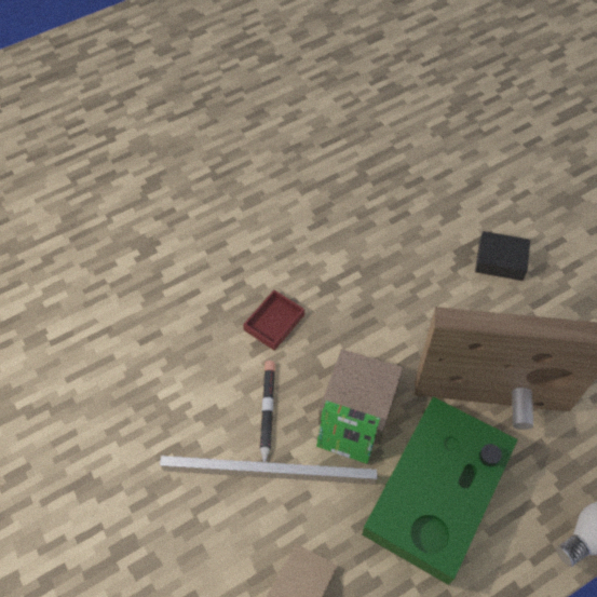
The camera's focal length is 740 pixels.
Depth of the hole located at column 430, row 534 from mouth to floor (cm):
1.2
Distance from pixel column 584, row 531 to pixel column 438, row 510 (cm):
15.8
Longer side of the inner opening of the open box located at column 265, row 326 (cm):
6.1
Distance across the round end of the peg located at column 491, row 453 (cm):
2.3
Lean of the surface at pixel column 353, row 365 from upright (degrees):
90
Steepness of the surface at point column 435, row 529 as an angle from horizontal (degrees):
1
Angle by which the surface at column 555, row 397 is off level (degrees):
90
